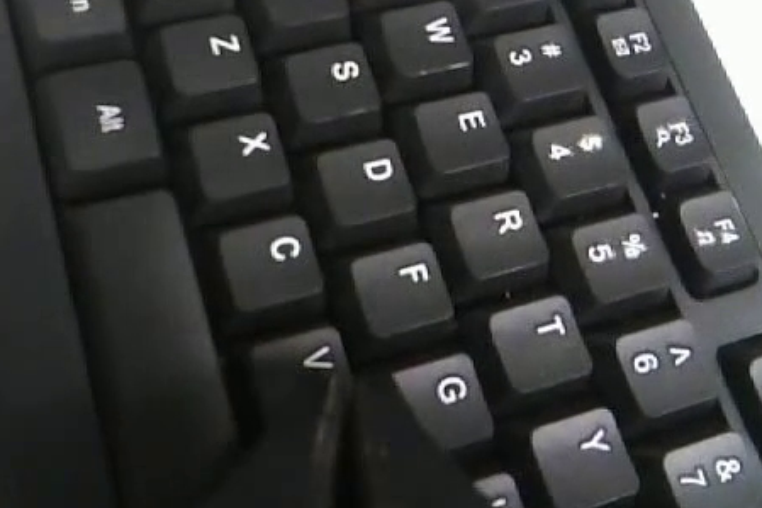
Input: which direction should the robot hand go, and how much, to face the keyboard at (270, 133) straight on
In centimeters, please. Roughly is fine. Format: JSON Use signs: + is right and down.
Output: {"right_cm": -1, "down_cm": -4}
Input: What's the along-axis gap between the gripper tips and the keyboard, in centimeters? Roughly is fine. Format: JSON
Output: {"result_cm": 4}
